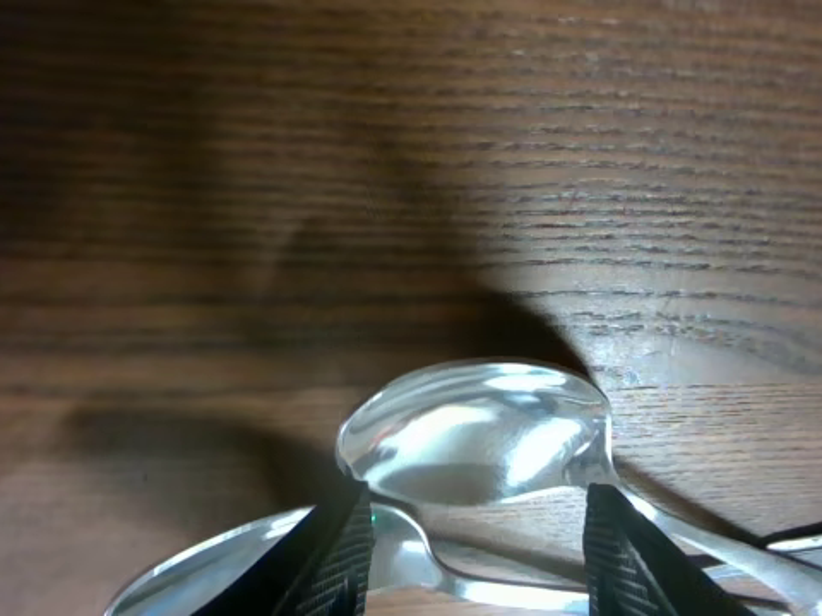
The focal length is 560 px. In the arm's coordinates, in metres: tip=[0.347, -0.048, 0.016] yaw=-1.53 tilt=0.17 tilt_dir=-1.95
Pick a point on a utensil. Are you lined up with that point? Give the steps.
Utensil: pixel (482, 433)
Going straight down, the gripper lands at: (454, 424)
Offset right in the image ≈ 0.006 m
Offset up in the image ≈ -0.003 m
Image right, in the arm's axes = (cos(yaw), sin(yaw)) = (cos(-1.53), sin(-1.53)) = (0.041, -0.999)
Image up, in the arm's axes = (-sin(yaw), cos(yaw)) = (0.999, 0.041)
Move = offset right × image right + offset up × image up = 0.006 × (0.041, -0.999) + (-0.003) × (0.999, 0.041) = (-0.003, -0.006) m
Goal = tip + move = (0.347, -0.048) + (-0.003, -0.006) = (0.344, -0.054) m
Distance to move = √((-0.003)² + (-0.006)²) = 0.007 m
Lined up (within 0.02 m)? 0.007 < 0.02, so yes
